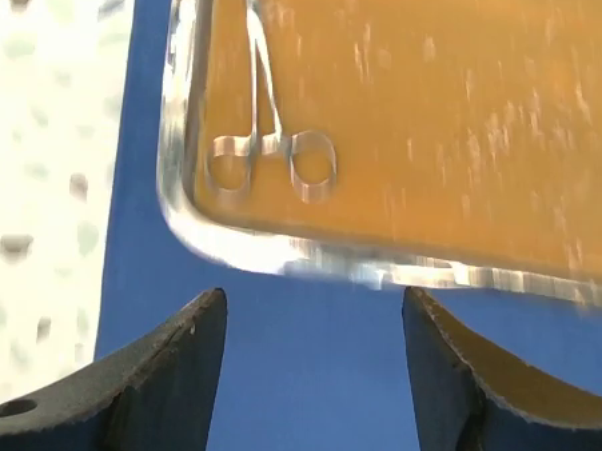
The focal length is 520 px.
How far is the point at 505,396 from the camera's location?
72mm

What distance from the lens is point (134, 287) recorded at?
285 mm

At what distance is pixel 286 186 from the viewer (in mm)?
257

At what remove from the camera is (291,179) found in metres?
0.26

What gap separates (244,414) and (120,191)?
0.14m

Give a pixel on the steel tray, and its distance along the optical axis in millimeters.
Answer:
(483, 111), 235 millimeters

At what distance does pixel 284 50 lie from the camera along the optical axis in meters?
0.24

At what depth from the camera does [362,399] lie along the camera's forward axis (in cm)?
27.3

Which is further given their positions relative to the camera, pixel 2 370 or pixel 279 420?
pixel 2 370

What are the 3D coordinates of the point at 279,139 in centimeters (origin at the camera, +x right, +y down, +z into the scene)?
(-1.0, -4.2, 25.3)

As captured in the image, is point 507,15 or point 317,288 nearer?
point 507,15

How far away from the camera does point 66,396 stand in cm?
8.0

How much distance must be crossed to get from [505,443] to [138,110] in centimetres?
24.4

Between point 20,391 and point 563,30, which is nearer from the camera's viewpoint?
point 563,30

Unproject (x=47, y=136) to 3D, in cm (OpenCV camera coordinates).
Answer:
(-13.1, -4.6, 27.9)

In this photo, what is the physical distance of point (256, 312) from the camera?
0.28 meters

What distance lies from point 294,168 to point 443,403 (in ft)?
0.57

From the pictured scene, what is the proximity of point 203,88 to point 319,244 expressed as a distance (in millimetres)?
94
